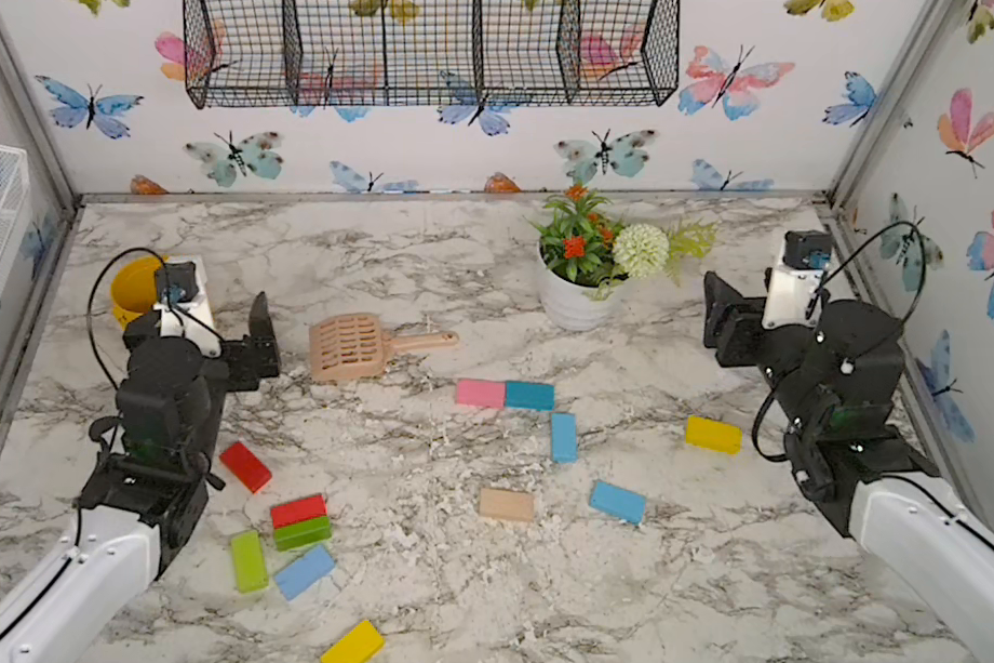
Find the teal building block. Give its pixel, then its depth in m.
(625, 503), 0.919 m
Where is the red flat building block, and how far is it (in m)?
(308, 506), 0.927 m
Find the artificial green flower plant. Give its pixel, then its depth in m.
(581, 249), 0.967 m
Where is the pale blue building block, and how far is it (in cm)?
(305, 571), 87.6 cm
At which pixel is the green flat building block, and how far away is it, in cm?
(313, 529), 87.8 cm
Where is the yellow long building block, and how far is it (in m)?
(352, 650), 0.826 m
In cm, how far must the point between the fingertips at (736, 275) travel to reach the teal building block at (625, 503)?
28.6
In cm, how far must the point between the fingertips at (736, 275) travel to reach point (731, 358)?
10.7
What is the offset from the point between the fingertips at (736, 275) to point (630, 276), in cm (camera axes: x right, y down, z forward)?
-7.3, 0.1, 13.4
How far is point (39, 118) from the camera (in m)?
1.15
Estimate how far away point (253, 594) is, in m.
0.86
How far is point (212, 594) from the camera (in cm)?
86.6
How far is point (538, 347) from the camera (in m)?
1.07
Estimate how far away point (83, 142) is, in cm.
118.7
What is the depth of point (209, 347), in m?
0.73
